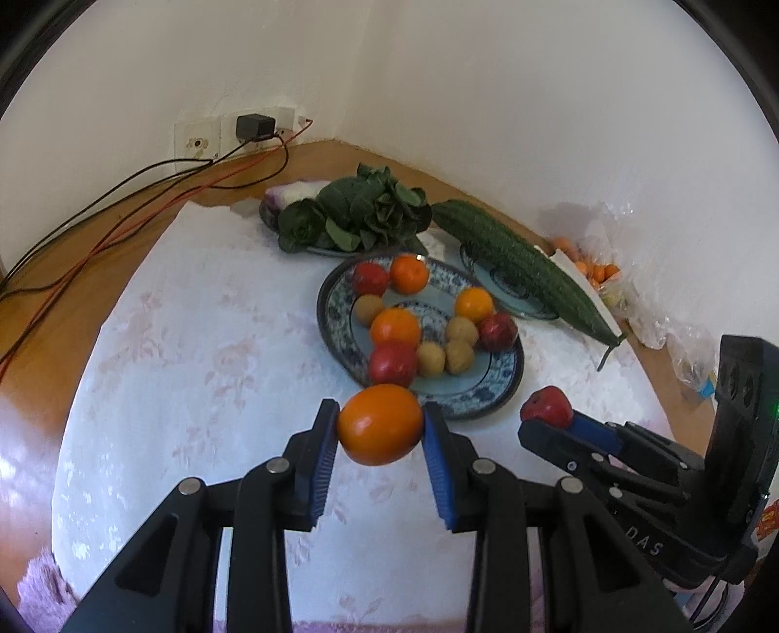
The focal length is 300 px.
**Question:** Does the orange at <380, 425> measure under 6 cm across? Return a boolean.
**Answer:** true

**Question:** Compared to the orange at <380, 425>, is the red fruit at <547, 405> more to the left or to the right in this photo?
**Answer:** right

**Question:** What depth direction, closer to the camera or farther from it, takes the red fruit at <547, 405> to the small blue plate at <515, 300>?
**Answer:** farther

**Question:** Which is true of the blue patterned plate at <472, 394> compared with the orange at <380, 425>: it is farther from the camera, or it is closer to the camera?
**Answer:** farther

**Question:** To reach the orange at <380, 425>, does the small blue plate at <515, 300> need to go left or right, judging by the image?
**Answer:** left

